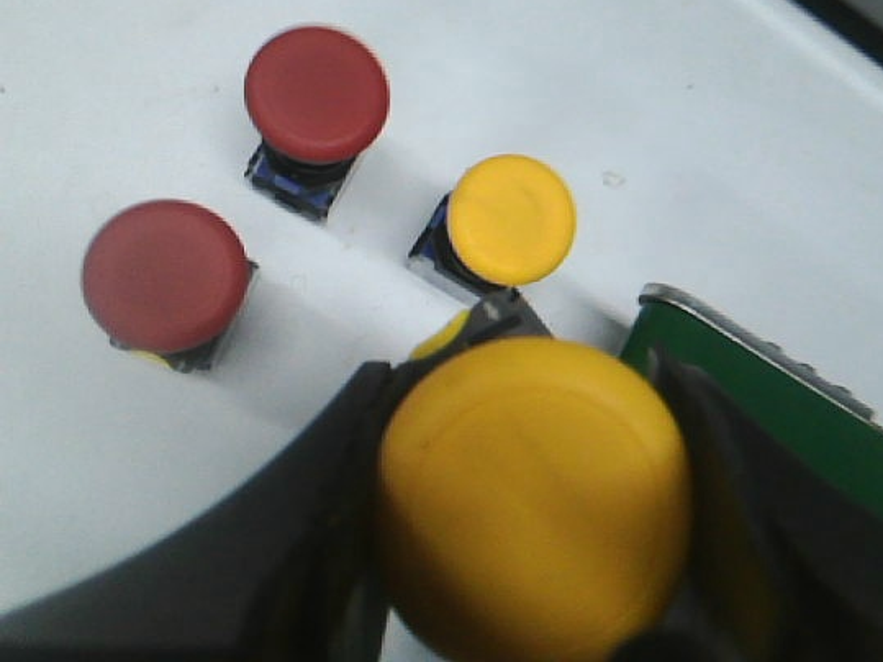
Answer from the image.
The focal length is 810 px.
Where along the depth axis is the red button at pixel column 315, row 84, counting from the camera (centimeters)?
21.9cm.
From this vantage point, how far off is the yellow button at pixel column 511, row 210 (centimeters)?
22.9cm.
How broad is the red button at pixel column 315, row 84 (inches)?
1.5in.
